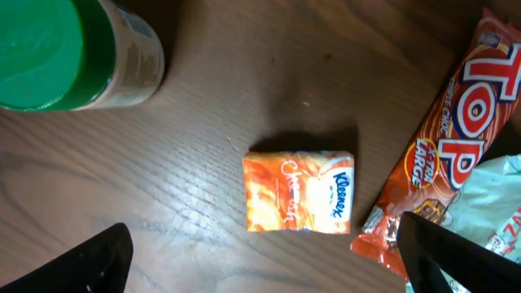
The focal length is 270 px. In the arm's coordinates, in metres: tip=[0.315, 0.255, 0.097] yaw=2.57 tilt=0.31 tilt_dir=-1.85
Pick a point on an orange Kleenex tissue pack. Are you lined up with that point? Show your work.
Orange Kleenex tissue pack: at (299, 191)
Spot straight below the gripper: (269, 184)
Error right in the image ≈ 0.019 m
Error up in the image ≈ -0.004 m
Image right, in the arm's axes = (cos(yaw), sin(yaw)) = (cos(2.57), sin(2.57)) = (-0.841, 0.541)
Image up, in the arm's axes = (-sin(yaw), cos(yaw)) = (-0.541, -0.841)
Move = error right × image right + error up × image up = 0.019 × (-0.841, 0.541) + (-0.004) × (-0.541, -0.841) = (-0.014, 0.014) m
New position = tip + move = (0.315, 0.255) + (-0.014, 0.014) = (0.301, 0.269) m
Distance to move = √((-0.014)² + 0.014²) = 0.01980 m
Lined up (within 0.02 m)? 0.01980 < 0.02, so yes
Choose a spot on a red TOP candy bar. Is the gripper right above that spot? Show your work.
Red TOP candy bar: at (452, 139)
Spot straight below the gripper: (269, 184)
Error right in the image ≈ 0.110 m
Error up in the image ≈ 0.030 m
Image right, in the arm's axes = (cos(yaw), sin(yaw)) = (cos(2.57), sin(2.57)) = (-0.841, 0.541)
Image up, in the arm's axes = (-sin(yaw), cos(yaw)) = (-0.541, -0.841)
Move = error right × image right + error up × image up = 0.110 × (-0.841, 0.541) + 0.030 × (-0.541, -0.841) = (-0.109, 0.034) m
New position = tip + move = (0.315, 0.255) + (-0.109, 0.034) = (0.206, 0.289) m
Distance to move = √((-0.109)² + 0.034²) = 0.114 m
Lined up (within 0.02 m)? 0.114 ≥ 0.02, so no
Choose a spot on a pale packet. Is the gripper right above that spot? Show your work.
Pale packet: at (492, 203)
Spot straight below the gripper: (269, 184)
Error right in the image ≈ 0.137 m
Error up in the image ≈ -0.008 m
Image right, in the arm's axes = (cos(yaw), sin(yaw)) = (cos(2.57), sin(2.57)) = (-0.841, 0.541)
Image up, in the arm's axes = (-sin(yaw), cos(yaw)) = (-0.541, -0.841)
Move = error right × image right + error up × image up = 0.137 × (-0.841, 0.541) + (-0.008) × (-0.541, -0.841) = (-0.111, 0.081) m
New position = tip + move = (0.315, 0.255) + (-0.111, 0.081) = (0.204, 0.336) m
Distance to move = √((-0.111)² + 0.081²) = 0.137 m
Lined up (within 0.02 m)? 0.137 ≥ 0.02, so no
